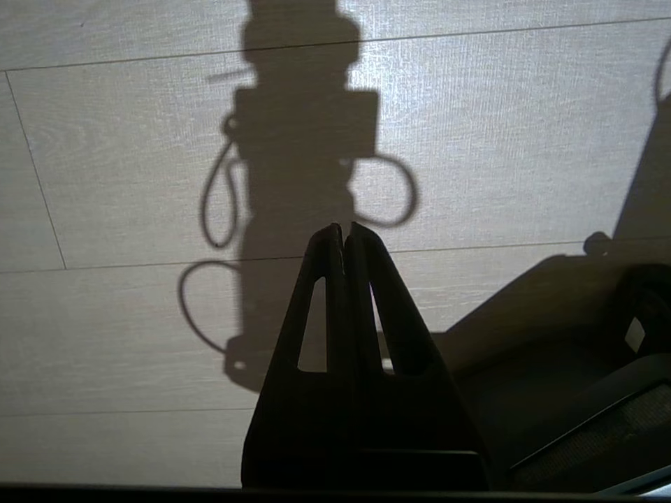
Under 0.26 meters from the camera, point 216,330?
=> no
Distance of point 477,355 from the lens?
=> 0.521 meters.
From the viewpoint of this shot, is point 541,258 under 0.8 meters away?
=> yes
